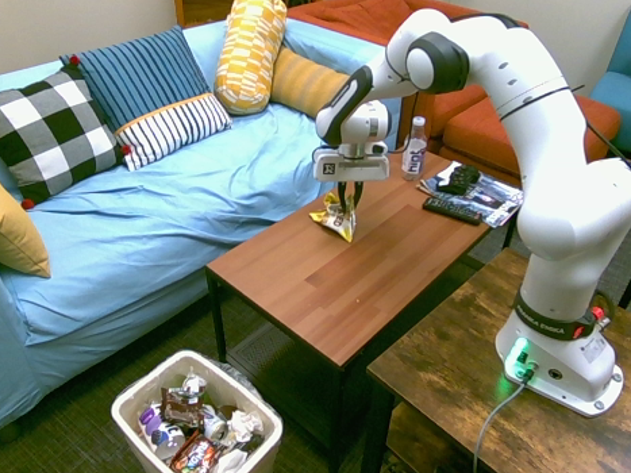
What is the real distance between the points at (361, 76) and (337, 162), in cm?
33.7
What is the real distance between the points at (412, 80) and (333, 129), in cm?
23.2
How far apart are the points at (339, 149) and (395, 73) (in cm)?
35.4
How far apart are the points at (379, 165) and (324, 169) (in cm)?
14.3
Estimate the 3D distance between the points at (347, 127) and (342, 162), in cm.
19.1
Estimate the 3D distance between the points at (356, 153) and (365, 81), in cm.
29.9
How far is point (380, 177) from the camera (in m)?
1.43
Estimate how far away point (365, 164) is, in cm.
140.7
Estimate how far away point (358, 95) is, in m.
1.11
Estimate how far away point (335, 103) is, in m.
1.19
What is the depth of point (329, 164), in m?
1.39
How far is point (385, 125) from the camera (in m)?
1.26
